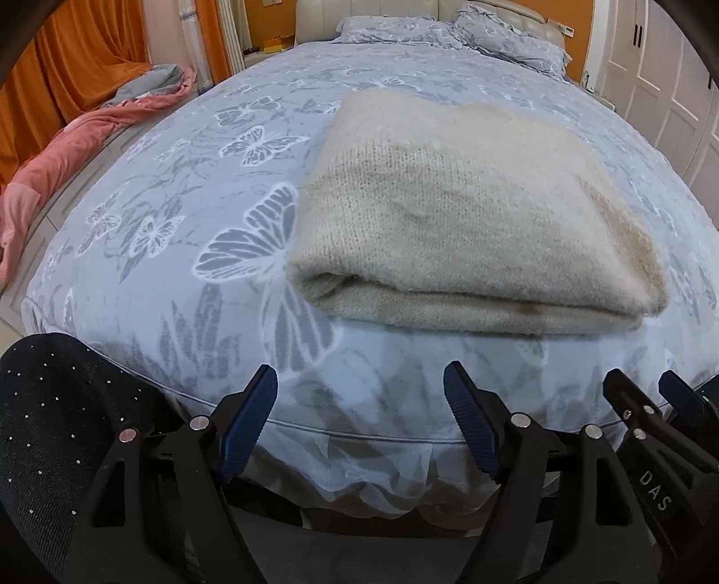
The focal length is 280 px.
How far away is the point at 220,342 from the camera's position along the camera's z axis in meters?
0.158

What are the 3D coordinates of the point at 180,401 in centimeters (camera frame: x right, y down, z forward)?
(-12.5, 7.7, 15.4)

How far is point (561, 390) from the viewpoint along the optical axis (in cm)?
13.1

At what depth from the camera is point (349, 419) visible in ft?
0.460

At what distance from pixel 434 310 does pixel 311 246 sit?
0.229 ft

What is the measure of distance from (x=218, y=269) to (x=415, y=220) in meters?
0.146

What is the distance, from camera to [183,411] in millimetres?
156

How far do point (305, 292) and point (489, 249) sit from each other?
89 millimetres

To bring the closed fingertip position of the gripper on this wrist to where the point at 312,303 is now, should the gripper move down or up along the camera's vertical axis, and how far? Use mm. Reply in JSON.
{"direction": "up", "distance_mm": 29}

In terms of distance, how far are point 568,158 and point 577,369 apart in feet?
0.524

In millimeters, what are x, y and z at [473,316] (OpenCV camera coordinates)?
(61, 13, 137)

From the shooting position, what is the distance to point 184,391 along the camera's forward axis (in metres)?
0.152

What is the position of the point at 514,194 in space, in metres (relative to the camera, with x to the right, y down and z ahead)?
(0.074, -0.046, 0.110)

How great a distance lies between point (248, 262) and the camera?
18.6 cm

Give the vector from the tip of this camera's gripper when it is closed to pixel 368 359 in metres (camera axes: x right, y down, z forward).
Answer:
(0.006, 0.002, 0.018)

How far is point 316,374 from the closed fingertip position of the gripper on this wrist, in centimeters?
3.1

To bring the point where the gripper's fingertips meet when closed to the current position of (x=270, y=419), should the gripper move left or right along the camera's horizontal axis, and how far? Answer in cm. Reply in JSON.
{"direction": "left", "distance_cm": 5.1}

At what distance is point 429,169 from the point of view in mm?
111

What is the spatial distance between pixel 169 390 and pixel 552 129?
39.2 cm

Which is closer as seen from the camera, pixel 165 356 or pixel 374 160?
pixel 374 160

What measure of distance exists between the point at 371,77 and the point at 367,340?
0.594 meters

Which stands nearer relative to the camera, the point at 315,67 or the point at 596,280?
the point at 596,280

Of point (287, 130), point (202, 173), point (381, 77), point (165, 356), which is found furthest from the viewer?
point (381, 77)

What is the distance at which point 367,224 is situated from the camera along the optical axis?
4.47 inches

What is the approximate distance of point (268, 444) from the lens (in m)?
0.150

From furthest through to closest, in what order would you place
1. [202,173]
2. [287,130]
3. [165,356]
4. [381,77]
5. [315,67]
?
[315,67] → [381,77] → [287,130] → [202,173] → [165,356]

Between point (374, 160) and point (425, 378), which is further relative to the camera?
point (425, 378)
